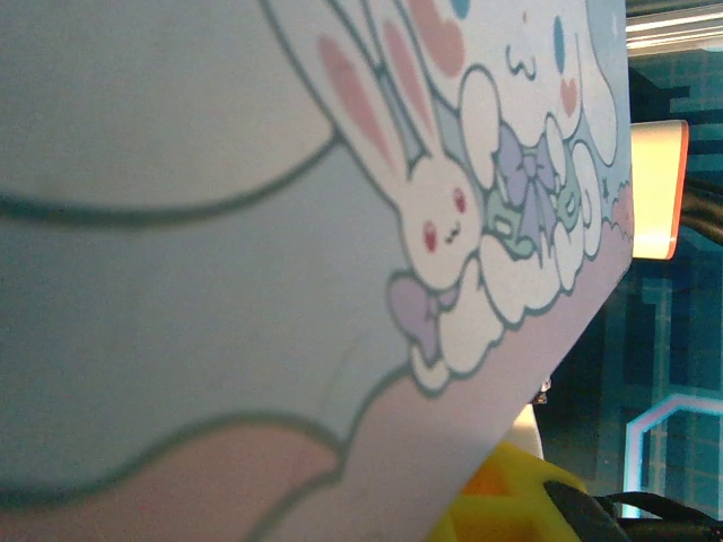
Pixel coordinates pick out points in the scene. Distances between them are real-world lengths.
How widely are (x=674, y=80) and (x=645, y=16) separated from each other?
97 mm

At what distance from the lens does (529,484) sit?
2.38 inches

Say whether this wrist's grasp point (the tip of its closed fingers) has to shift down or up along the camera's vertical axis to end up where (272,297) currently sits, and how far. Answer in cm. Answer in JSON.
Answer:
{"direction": "up", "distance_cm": 3.2}

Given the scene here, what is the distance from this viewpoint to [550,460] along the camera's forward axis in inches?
22.92

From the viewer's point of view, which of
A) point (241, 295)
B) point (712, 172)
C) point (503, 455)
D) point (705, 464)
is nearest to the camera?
point (241, 295)

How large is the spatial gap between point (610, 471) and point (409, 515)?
2.065ft

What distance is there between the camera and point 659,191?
15.49 inches

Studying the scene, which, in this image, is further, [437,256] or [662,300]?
[662,300]

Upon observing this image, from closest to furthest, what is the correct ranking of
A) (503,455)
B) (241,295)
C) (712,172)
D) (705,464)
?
(241,295) → (503,455) → (705,464) → (712,172)

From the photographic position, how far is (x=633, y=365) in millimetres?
565

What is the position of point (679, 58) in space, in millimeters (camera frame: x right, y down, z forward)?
(444, -296, 607)

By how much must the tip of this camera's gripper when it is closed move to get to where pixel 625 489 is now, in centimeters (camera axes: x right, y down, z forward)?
(32.9, 24.0, 45.1)

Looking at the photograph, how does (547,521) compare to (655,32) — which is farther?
(655,32)

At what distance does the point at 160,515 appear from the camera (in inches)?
1.21

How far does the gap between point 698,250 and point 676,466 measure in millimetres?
271

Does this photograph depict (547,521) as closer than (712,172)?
Yes

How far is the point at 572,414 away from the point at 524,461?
1.961ft

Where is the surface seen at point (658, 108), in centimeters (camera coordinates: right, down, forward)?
(41.4, -22.5, 60.6)

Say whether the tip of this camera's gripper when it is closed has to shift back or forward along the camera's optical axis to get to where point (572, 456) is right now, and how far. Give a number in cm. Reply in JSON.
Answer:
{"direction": "forward", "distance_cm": 48.0}

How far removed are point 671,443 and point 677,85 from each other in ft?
1.566

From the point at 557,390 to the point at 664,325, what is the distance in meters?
0.157

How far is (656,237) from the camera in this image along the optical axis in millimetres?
403

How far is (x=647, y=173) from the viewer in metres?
0.395

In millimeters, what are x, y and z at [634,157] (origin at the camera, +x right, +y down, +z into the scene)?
(251, -104, 400)

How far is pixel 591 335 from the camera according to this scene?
1.934ft

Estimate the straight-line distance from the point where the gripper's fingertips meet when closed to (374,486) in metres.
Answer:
0.048

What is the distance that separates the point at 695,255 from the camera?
559mm
